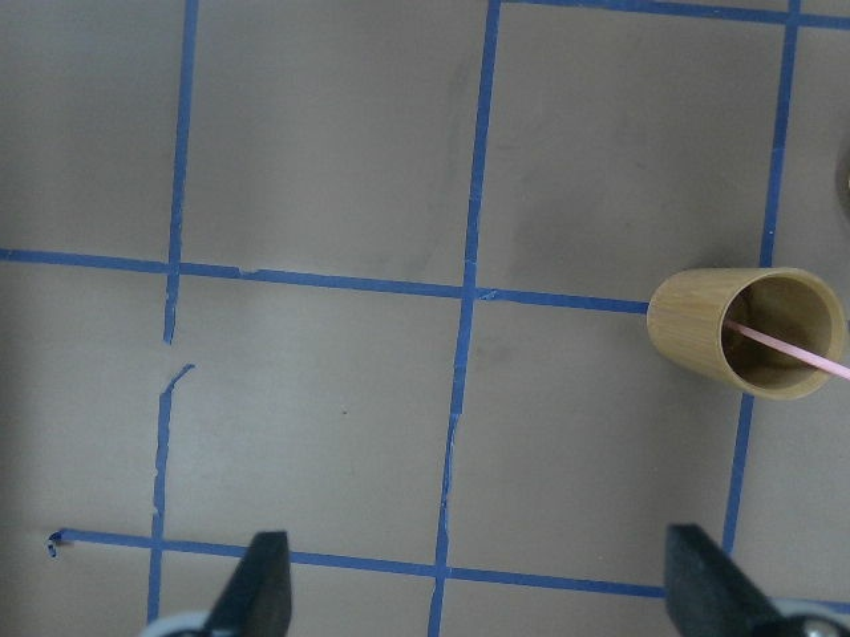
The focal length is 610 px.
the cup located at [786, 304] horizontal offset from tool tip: 9 inches right
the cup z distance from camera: 17 inches
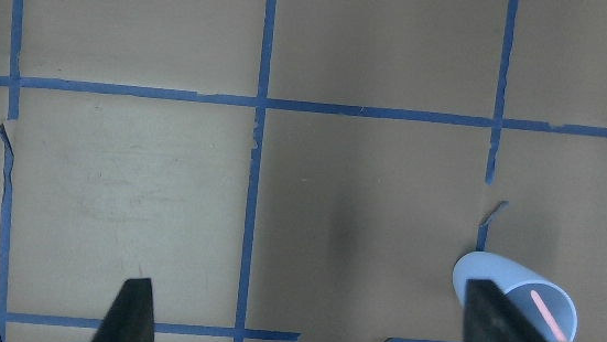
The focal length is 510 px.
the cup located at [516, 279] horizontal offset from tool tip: 8 inches right
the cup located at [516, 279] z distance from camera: 17 inches
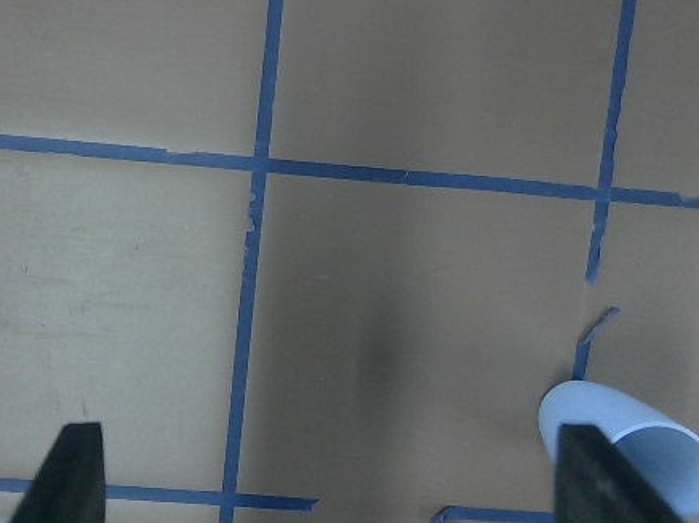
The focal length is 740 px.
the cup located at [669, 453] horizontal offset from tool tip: 10 inches right
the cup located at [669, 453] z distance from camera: 18 inches
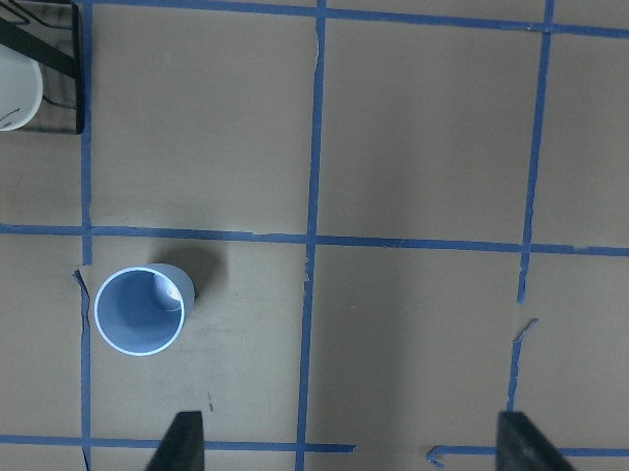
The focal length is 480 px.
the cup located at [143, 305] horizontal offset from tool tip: 7 inches left
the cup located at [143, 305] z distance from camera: 20 inches
